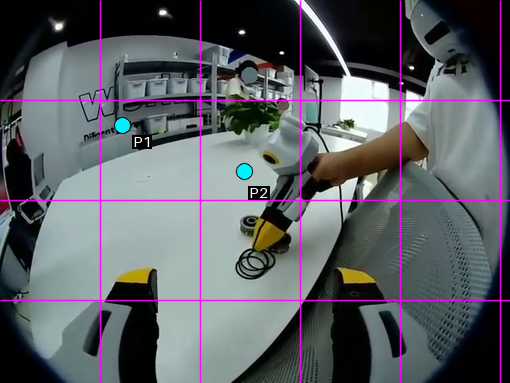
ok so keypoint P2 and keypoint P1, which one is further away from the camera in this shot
Keypoint P1.
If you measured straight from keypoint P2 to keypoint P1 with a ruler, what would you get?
93.6 inches.
